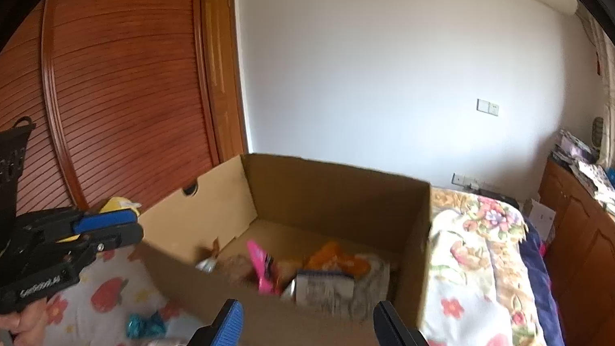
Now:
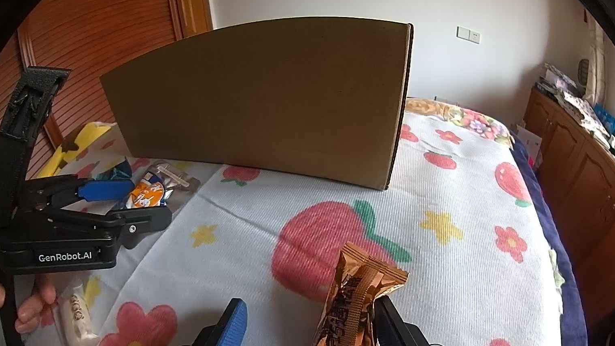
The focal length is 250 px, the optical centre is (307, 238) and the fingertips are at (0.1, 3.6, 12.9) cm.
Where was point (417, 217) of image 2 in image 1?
out of view
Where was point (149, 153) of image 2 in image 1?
[179, 298]
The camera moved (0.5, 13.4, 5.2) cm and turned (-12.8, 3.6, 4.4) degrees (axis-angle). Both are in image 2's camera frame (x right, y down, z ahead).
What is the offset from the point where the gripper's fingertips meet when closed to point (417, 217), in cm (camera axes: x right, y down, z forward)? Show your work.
Same point in image 1: out of view, so can't triangulate
Estimated depth ≈ 16.6 cm
Right of the camera ≈ 7.8 cm
Down from the camera ≈ -1.5 cm
From the fingertips = (right, down, depth) - fingertips = (7.8, -1.5, 16.6) - (0.1, 3.6, 12.9) = (7.7, -5.1, 3.7) cm
Would the fingertips close on that exact spot? no
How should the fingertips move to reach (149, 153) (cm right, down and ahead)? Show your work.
Same point in image 1: (179, 298)
Lens distortion: too large to triangulate
Estimated depth ≈ 23.7 cm
Right of the camera ≈ -18.5 cm
Down from the camera ≈ -9.9 cm
From the fingertips = (right, down, depth) - fingertips = (-18.5, -9.9, 23.7) - (0.1, 3.6, 12.9) = (-18.6, -13.5, 10.8) cm
Would the fingertips close on that exact spot? no
